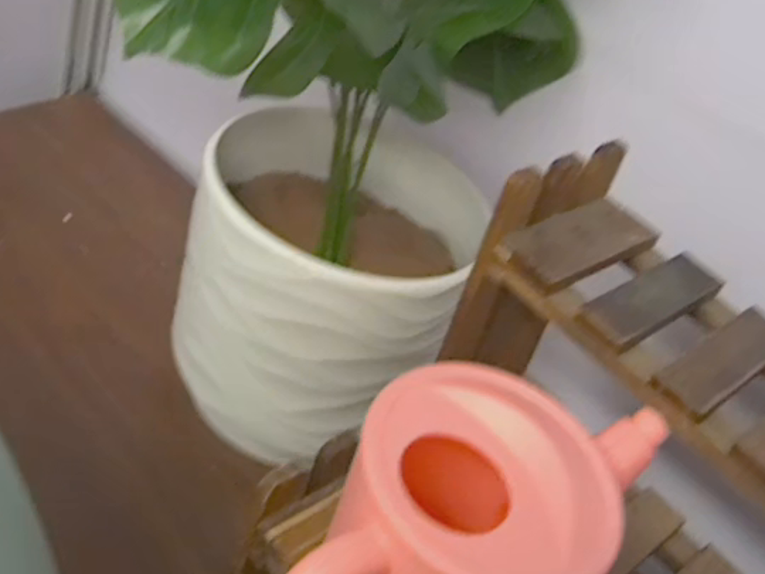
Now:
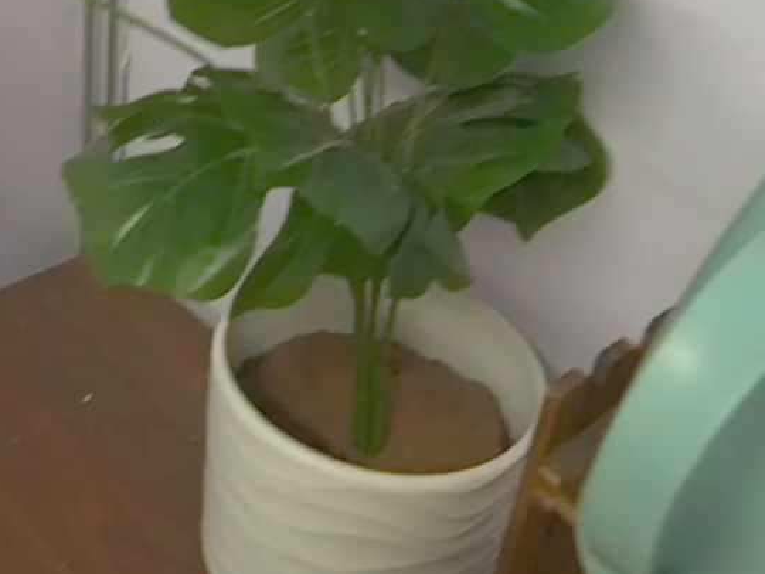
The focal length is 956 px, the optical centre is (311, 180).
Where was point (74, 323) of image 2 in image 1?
[56, 153]
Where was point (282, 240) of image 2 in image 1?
[289, 40]
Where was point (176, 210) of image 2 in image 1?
out of view
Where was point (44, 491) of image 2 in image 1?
[25, 287]
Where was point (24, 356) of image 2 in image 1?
[8, 174]
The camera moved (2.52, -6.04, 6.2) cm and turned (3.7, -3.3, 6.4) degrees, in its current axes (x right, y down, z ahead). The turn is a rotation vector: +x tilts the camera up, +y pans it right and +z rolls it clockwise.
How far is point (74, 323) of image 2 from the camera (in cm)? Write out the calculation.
In image 1: (56, 153)
Lens distortion: small, but non-square pixels can throw off triangulation
Depth ≈ 85.2 cm
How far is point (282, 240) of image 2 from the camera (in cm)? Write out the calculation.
In image 1: (289, 40)
Lens distortion: small, but non-square pixels can throw off triangulation
Depth ≈ 42.2 cm
